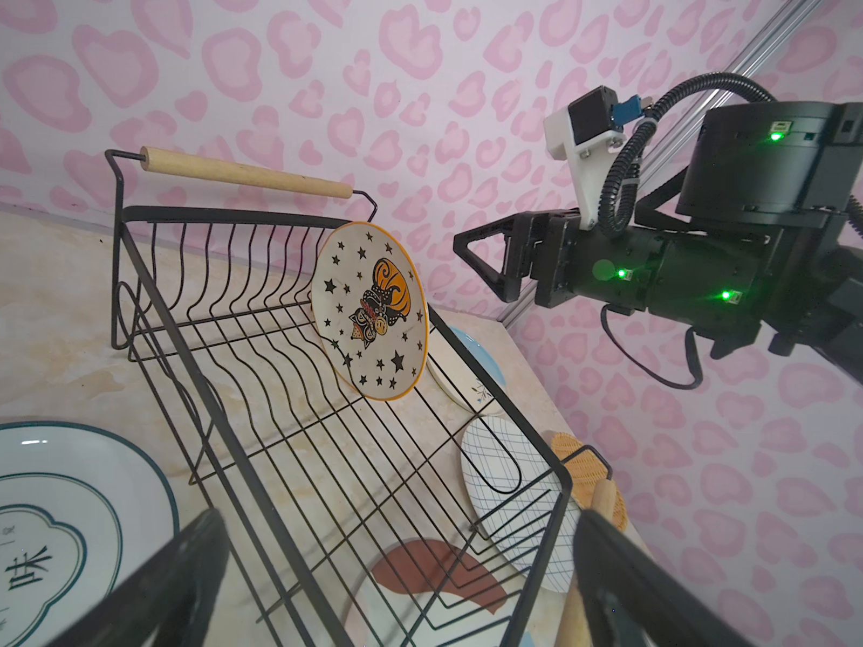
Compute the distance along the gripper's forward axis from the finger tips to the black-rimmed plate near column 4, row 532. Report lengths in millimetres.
approx. 111 mm
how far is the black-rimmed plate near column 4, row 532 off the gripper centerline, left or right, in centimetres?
27.9 cm to the left
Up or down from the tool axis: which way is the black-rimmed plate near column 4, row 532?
down
